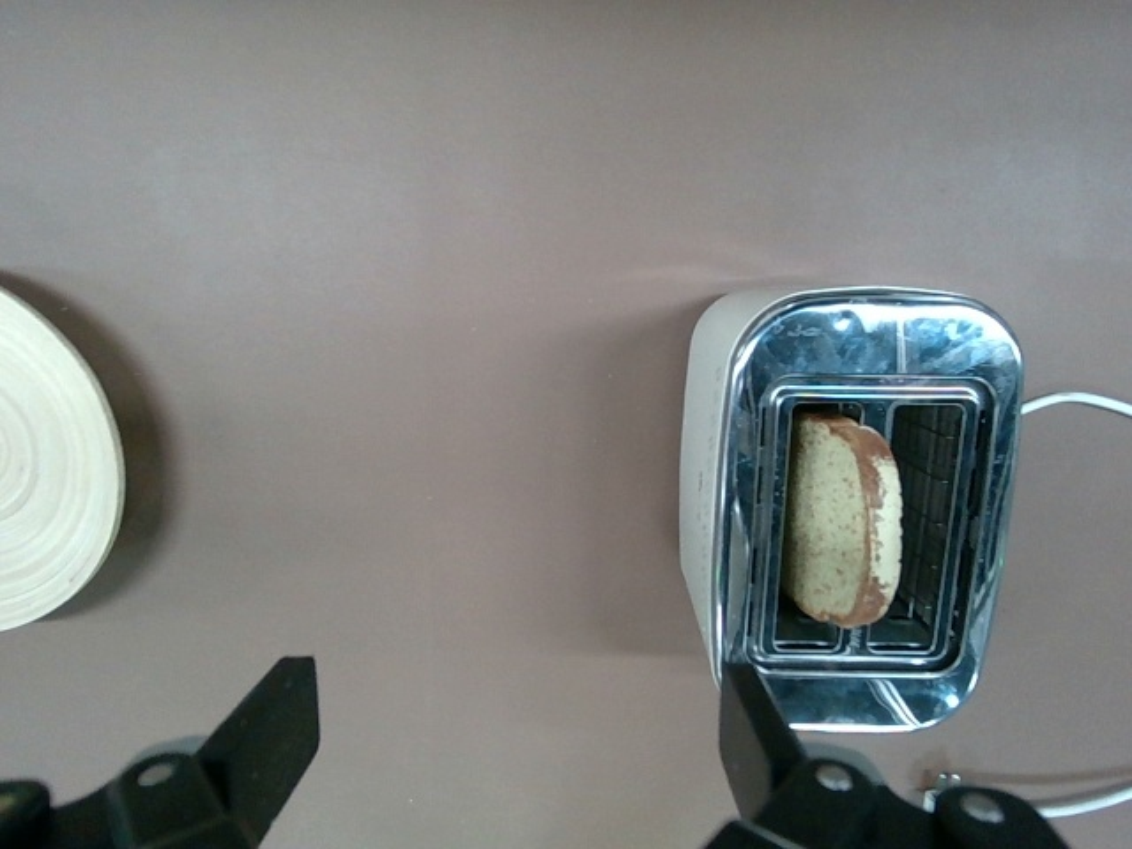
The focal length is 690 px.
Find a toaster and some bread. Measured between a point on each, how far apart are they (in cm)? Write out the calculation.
Toaster: pixel (917, 363), depth ≈ 34.2 cm
Bread: pixel (842, 496), depth ≈ 33.6 cm
Difference in the image plane ≈ 7.7 cm
Depth difference = 34.2 - 33.6 = 0.6 cm
Distance = sqrt(difference in the image plane^2 + depth difference^2) = sqrt(7.7^2 + 0.6^2) = 7.7 cm
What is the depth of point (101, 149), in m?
0.512
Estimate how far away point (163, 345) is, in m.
0.542
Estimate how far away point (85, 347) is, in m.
0.545
